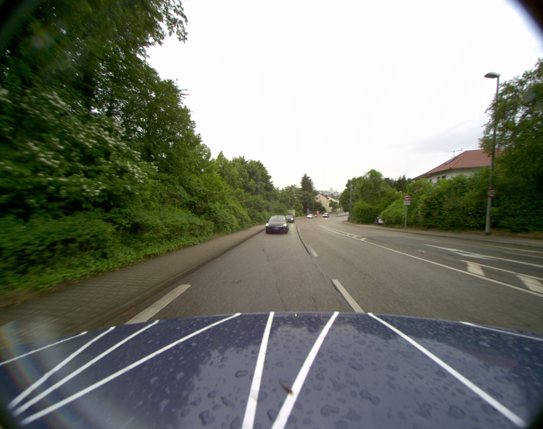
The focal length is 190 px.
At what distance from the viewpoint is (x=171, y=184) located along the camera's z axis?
11.3 metres

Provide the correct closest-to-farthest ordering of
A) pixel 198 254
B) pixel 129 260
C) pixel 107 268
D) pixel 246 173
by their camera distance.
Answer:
pixel 107 268
pixel 129 260
pixel 198 254
pixel 246 173

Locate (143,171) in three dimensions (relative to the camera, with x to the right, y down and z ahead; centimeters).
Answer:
(-401, -140, 593)

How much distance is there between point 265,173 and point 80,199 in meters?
48.9

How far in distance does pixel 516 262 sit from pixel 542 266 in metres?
0.53

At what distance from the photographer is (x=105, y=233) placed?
479 cm

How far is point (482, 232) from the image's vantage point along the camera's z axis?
44.4 ft

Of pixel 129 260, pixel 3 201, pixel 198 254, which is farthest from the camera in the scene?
pixel 198 254

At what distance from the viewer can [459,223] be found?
14610 mm

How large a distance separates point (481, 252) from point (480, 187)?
26.2 feet

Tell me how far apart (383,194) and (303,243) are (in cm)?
3445

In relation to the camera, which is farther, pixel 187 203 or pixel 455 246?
pixel 187 203

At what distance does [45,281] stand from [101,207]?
7.88 ft

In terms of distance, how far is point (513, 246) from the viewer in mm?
9771

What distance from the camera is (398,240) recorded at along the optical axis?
1240cm

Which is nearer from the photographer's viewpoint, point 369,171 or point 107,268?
point 107,268

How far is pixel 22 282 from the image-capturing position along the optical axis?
11.4 ft

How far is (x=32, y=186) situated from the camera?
360 centimetres

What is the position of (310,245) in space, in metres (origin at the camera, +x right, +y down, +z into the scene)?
(2.04, 1.54, 10.23)

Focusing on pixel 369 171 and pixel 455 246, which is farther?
pixel 369 171

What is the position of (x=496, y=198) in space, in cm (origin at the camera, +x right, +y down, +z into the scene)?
(1436, -114, 1223)

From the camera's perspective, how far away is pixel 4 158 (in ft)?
12.5

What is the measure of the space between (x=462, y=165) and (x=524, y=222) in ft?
70.9
